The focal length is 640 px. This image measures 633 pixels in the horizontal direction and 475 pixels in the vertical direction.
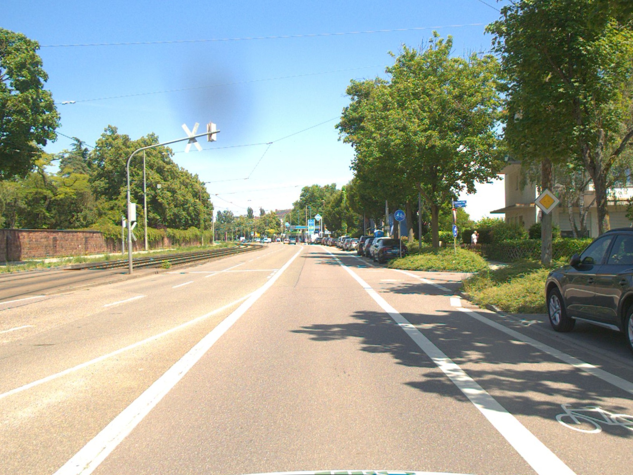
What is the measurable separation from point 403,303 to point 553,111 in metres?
7.66

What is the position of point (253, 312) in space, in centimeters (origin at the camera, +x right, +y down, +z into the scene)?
(-130, 148, 1323)

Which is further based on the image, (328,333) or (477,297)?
(477,297)

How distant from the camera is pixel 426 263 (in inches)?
1276

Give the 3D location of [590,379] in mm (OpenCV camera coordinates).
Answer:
(3055, 1502, 7057)

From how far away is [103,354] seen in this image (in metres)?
8.73

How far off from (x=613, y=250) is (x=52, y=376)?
766 cm

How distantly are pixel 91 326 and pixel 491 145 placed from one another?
26.2 metres

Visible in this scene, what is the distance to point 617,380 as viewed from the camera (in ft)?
23.0

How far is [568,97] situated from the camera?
1606cm

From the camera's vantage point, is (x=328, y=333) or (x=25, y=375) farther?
(x=328, y=333)

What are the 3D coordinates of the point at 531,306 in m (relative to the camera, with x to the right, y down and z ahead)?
(4.68, 1.43, 13.81)

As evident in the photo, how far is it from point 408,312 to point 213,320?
427 centimetres

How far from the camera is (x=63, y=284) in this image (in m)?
22.8

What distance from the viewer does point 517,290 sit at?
48.6 feet

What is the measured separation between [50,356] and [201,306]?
601cm

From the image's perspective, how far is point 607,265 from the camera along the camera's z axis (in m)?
9.19

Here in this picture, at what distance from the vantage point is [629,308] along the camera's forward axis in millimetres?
8544

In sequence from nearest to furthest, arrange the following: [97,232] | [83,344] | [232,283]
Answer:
1. [83,344]
2. [232,283]
3. [97,232]

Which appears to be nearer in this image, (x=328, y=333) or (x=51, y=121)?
(x=328, y=333)

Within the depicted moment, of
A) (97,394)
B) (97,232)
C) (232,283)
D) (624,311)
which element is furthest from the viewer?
(97,232)

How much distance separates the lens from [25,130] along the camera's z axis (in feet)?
116

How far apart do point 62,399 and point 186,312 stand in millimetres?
7286
